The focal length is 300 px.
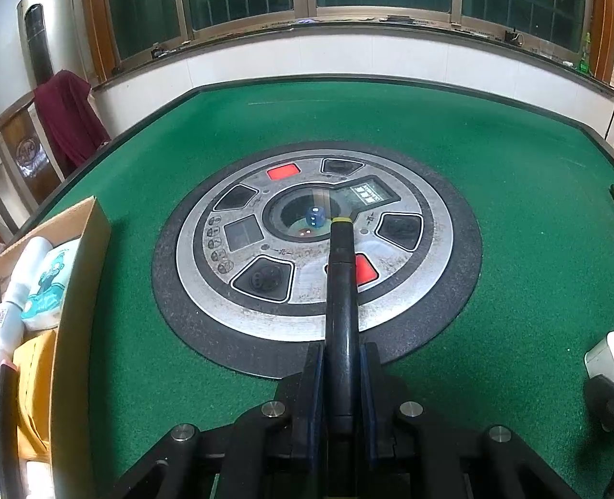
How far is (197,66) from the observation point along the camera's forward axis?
3.785 feet

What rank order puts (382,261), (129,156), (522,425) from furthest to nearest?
(129,156) > (382,261) > (522,425)

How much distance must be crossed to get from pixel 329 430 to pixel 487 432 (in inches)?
2.23

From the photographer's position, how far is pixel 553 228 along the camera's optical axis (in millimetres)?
166

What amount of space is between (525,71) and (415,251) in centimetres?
118.1

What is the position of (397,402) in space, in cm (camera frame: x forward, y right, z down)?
(7.8, 2.7, 4.6)

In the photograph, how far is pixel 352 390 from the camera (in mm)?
100

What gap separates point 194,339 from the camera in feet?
0.46

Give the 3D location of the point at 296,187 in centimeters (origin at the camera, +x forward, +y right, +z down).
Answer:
(22.2, -0.9, -4.7)

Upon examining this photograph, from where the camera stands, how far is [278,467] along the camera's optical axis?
2.41 inches

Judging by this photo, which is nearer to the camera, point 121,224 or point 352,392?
point 352,392

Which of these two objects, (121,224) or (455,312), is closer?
(455,312)

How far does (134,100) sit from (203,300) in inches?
69.53

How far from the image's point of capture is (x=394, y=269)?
15.6 centimetres

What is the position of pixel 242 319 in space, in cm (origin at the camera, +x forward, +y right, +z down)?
(14.5, -3.3, 3.5)

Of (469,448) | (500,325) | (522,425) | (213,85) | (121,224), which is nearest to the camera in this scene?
(469,448)

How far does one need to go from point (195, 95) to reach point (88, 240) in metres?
0.52

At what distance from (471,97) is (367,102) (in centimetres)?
20.6

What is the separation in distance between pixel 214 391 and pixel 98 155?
0.46 meters

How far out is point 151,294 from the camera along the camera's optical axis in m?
0.17

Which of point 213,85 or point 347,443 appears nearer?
point 347,443

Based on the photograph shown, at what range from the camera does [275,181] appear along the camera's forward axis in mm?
233

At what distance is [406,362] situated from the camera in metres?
0.12
